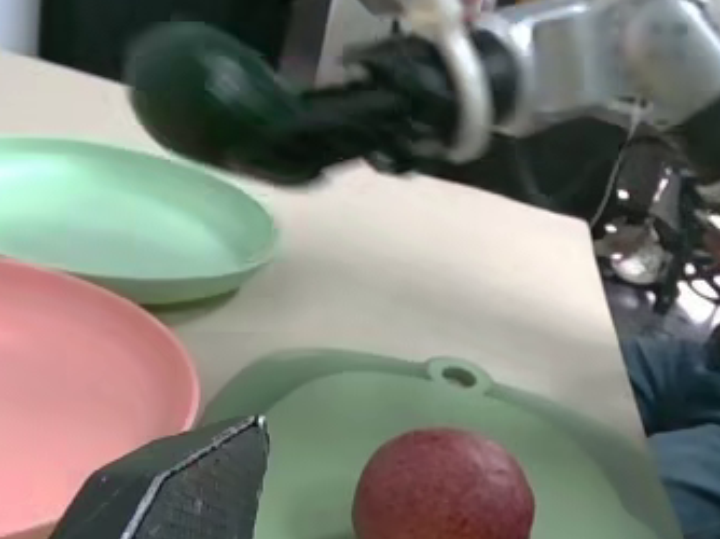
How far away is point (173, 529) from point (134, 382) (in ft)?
0.95

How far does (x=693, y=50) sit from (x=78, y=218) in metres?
0.34

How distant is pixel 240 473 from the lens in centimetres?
9.5

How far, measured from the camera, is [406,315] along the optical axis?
0.48 m

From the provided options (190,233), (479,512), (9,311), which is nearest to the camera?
(479,512)

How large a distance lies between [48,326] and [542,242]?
0.44 meters

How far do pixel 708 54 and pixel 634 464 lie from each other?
7.90 inches

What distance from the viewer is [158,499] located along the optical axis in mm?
73

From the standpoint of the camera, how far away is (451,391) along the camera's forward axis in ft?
1.32

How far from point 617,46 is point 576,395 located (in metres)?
0.18

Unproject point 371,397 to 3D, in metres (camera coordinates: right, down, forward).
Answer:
(0.006, 0.058, 0.384)

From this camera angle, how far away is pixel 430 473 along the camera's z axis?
0.26 meters

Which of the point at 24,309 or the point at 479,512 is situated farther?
the point at 24,309

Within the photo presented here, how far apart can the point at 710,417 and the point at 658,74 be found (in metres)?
0.62

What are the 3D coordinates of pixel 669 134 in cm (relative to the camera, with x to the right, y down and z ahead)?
(16.2, -7.1, 43.6)

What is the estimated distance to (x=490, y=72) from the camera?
0.40m

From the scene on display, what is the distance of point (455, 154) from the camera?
0.41 metres

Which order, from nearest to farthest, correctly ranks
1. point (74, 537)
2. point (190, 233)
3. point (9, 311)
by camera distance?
1. point (74, 537)
2. point (9, 311)
3. point (190, 233)

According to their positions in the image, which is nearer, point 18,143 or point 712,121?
point 712,121

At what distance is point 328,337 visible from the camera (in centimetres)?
43.9

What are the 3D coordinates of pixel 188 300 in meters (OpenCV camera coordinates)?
(-0.082, 0.016, 0.432)

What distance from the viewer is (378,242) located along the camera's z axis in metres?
0.59
